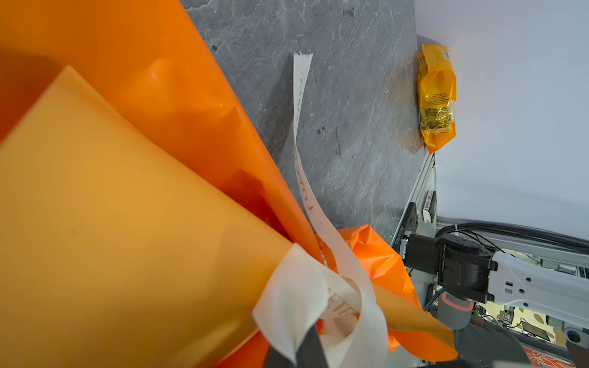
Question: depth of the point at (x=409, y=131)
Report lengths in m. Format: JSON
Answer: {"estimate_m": 0.485}

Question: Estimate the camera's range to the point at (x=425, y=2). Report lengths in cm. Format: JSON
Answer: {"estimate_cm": 50.8}

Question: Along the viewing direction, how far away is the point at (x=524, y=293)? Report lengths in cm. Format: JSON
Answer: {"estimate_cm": 34.7}

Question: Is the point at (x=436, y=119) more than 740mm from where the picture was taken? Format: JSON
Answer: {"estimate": false}

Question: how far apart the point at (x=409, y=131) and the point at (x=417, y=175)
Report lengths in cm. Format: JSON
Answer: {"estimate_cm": 12.2}

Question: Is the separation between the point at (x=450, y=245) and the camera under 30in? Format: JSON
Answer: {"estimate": true}

